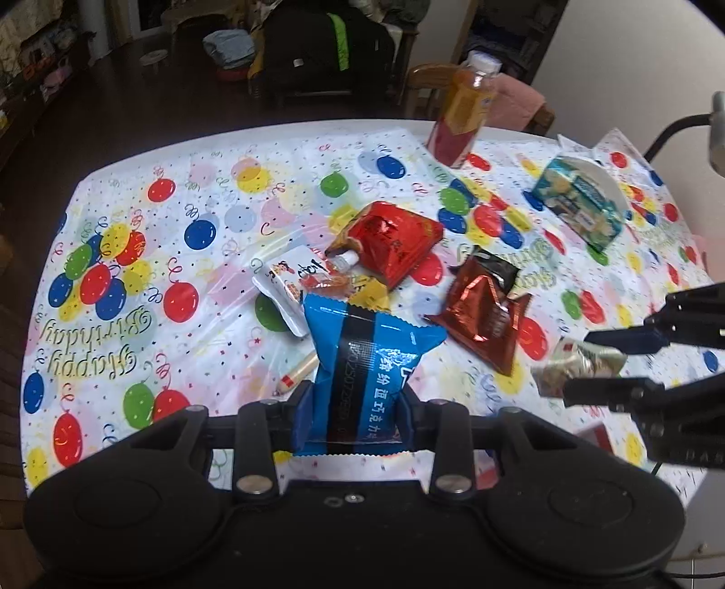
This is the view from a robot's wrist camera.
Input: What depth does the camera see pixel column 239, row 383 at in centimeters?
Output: 28
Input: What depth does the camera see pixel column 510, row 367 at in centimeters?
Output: 31
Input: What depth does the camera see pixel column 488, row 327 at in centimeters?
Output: 31
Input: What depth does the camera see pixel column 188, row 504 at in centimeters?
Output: 5
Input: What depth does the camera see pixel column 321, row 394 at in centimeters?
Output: 14
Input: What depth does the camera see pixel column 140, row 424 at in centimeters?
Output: 24
